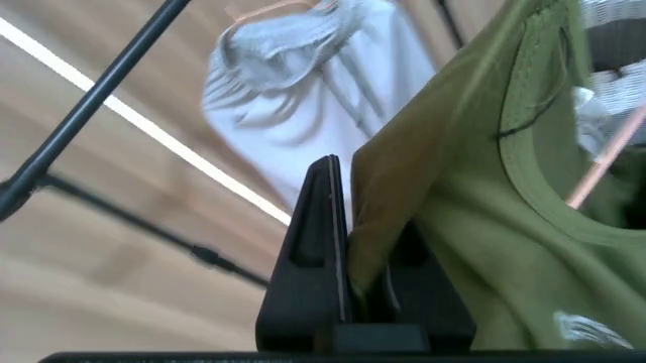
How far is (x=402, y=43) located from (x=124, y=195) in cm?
69.8

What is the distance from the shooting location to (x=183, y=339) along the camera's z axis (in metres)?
1.052

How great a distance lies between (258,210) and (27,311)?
586 millimetres

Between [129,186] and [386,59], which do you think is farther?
[129,186]

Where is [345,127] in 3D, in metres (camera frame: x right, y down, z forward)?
(0.048, -0.098, 0.616)

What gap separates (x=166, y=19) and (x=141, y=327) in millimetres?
874

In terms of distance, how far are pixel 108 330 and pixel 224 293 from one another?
0.319 meters

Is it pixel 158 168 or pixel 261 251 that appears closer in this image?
pixel 158 168

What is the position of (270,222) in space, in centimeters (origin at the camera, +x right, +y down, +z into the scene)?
(-15.1, 12.7, 101.8)

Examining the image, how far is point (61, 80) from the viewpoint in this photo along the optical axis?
2.104 feet

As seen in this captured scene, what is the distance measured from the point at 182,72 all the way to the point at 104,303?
628mm

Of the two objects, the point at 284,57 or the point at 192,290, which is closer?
the point at 284,57

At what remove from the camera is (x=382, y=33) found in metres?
0.472

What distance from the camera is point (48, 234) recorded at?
733 millimetres

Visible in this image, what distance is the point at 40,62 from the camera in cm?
61.8

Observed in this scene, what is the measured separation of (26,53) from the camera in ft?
1.980

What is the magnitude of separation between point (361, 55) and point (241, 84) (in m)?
0.216

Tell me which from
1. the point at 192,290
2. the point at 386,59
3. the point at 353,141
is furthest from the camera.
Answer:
the point at 192,290

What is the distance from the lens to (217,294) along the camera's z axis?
1046 millimetres

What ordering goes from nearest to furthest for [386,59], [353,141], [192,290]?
[386,59] → [353,141] → [192,290]

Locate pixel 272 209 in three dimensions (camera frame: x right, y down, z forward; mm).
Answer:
(-142, 86, 1001)

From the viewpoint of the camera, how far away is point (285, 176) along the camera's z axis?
76.9 centimetres

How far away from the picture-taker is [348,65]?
510mm
